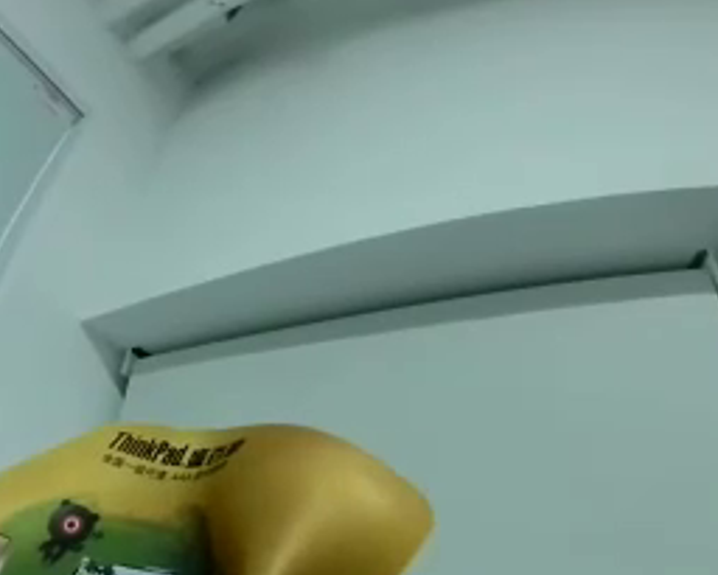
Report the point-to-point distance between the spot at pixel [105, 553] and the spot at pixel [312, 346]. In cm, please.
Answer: 69.8
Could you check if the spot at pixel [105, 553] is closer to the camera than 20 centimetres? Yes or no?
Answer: Yes
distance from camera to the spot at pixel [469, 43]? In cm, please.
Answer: 110.6
